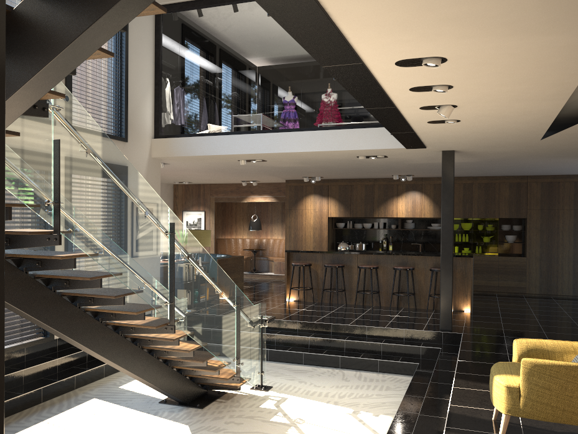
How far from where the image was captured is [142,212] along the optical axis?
4.65 meters

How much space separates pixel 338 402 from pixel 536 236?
25.7 feet

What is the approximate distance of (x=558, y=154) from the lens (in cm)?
864

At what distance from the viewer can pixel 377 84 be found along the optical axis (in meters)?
4.34

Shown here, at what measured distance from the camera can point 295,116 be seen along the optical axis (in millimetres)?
31851

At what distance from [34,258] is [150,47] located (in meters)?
6.30

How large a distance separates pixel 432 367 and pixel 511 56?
16.4ft

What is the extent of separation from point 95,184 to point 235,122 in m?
27.6

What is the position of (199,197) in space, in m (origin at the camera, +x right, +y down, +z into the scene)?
(-2.63, -0.58, 16.15)

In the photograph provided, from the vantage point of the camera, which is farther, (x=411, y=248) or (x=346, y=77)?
(x=411, y=248)

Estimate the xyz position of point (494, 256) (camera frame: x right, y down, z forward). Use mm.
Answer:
(4723, 901, 12715)

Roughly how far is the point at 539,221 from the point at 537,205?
14.9 inches

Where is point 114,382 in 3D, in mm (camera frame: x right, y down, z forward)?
(-2317, 2193, 7260)

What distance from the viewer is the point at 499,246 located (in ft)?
43.8

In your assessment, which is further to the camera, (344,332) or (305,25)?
(344,332)

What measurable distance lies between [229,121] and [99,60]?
2332cm

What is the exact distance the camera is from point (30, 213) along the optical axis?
16.0 feet

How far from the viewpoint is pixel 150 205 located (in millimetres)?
4760

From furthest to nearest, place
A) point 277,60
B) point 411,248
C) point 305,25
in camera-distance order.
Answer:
point 277,60
point 411,248
point 305,25

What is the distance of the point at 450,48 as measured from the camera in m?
3.48

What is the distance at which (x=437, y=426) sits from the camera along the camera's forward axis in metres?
4.83

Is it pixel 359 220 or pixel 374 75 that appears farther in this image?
pixel 359 220

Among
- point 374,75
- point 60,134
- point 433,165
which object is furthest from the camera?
point 433,165
